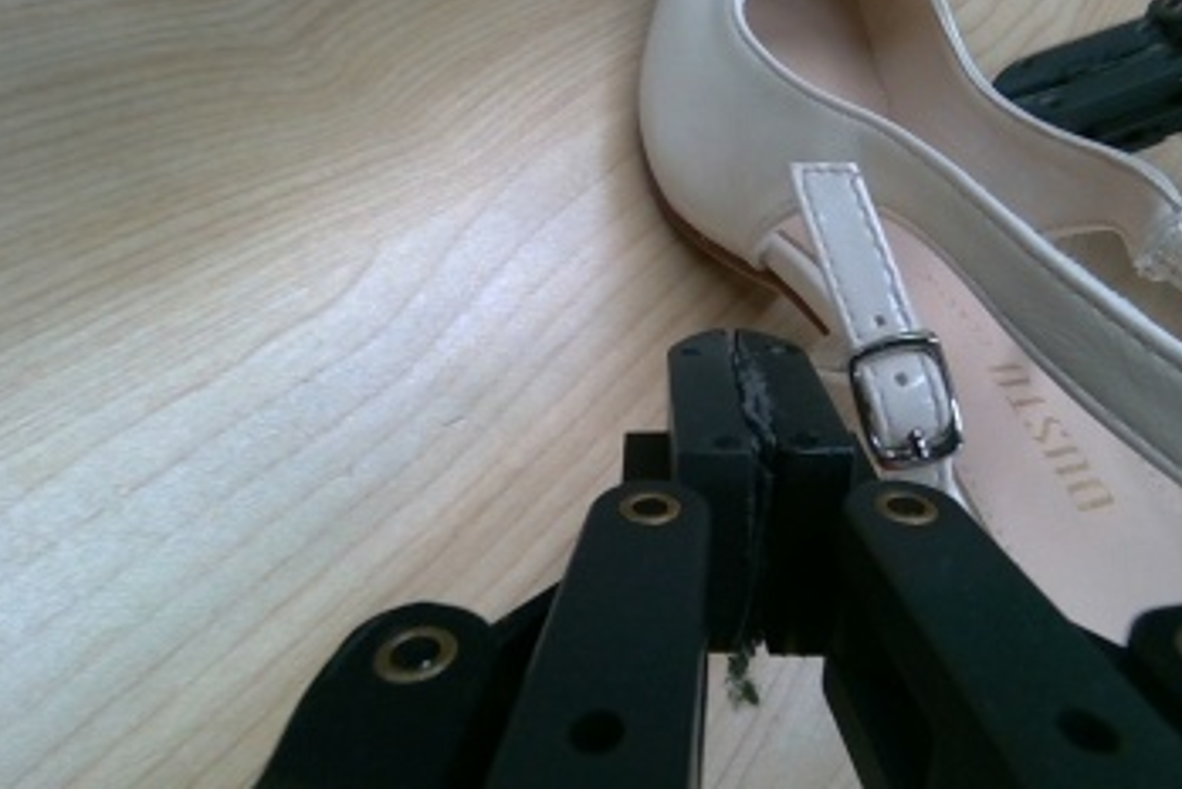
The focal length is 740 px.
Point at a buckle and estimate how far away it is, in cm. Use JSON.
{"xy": [922, 448], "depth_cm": 9.9}
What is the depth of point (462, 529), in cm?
13.5
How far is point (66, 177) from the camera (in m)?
0.126
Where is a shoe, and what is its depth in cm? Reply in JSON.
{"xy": [1078, 340], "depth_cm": 10.0}
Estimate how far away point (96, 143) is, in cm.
13.0
